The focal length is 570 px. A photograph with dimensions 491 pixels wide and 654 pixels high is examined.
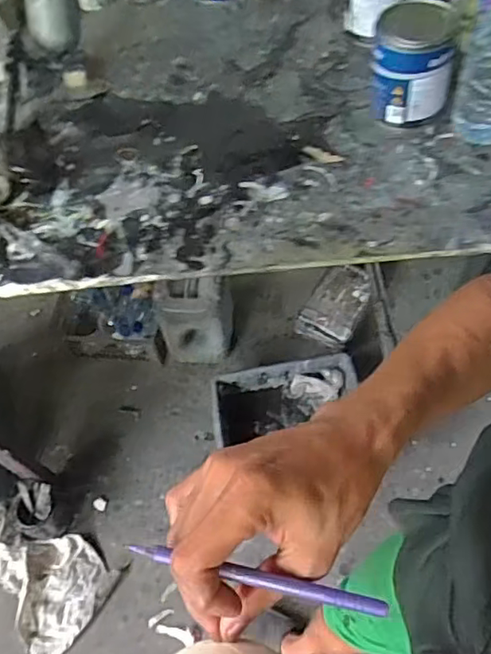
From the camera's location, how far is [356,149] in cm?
80.9

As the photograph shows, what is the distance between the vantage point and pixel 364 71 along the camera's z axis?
89.3cm

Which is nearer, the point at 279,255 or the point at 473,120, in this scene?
the point at 279,255

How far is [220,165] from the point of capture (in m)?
0.817

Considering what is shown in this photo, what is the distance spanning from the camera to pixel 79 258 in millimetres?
719

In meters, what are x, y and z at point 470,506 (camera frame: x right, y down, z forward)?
(0.185, 0.147, 0.461)

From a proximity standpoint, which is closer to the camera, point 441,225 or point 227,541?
point 227,541

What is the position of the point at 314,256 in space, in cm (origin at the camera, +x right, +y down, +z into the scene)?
(8.7, -8.8, 70.4)

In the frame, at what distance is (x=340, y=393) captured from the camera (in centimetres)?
157.0

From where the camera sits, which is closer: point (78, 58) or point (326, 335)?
point (78, 58)

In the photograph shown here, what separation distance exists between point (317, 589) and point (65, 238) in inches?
24.02

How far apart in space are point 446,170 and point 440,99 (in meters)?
0.101

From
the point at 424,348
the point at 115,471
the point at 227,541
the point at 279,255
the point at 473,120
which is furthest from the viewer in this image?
the point at 115,471

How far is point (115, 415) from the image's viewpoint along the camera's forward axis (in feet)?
5.426

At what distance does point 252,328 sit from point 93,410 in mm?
529

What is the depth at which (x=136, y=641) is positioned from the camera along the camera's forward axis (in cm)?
133.3

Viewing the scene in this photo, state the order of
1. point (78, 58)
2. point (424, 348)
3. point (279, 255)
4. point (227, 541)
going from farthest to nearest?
1. point (78, 58)
2. point (279, 255)
3. point (424, 348)
4. point (227, 541)

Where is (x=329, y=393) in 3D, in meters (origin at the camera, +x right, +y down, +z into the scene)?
(0.234, 0.186, 1.574)

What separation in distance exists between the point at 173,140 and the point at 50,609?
114.7cm

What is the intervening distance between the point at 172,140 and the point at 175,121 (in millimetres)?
42

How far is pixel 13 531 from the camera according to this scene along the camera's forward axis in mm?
1443

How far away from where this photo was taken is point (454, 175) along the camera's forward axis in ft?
2.513

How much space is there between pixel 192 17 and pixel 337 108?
1.227 ft
